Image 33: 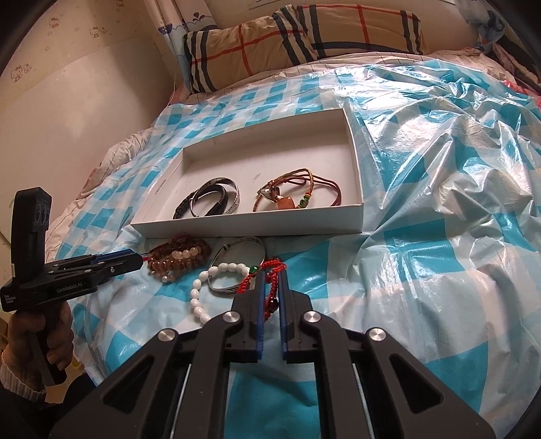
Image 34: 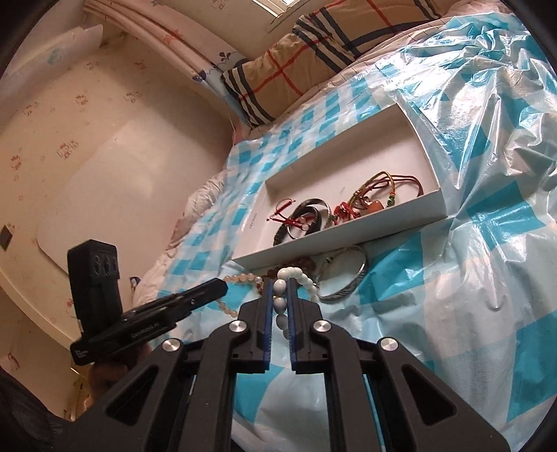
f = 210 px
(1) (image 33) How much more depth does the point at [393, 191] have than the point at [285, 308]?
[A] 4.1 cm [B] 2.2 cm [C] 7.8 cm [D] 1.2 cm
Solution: C
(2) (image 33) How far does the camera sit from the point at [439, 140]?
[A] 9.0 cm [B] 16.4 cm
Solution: B
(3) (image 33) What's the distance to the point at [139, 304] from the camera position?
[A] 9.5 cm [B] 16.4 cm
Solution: B
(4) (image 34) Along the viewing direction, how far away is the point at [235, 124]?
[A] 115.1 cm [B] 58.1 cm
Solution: A
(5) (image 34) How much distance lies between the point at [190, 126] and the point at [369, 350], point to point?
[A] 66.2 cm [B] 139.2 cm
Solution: B
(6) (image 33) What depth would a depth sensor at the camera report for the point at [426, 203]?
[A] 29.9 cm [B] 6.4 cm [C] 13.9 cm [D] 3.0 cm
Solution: C
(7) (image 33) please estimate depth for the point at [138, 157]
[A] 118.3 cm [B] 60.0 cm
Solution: B
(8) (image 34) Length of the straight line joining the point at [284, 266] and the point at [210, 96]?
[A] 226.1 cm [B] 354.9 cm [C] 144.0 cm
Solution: C
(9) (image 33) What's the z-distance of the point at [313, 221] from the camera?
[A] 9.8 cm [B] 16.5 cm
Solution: B
